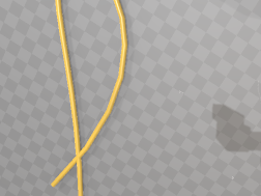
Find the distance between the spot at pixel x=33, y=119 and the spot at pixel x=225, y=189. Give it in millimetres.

181 mm

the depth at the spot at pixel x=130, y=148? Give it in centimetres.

40.6 cm

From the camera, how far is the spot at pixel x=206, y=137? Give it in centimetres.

38.1 cm

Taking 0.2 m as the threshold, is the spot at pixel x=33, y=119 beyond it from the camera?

yes

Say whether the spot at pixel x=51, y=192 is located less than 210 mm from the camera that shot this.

no

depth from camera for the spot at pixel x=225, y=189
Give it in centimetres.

39.0 cm

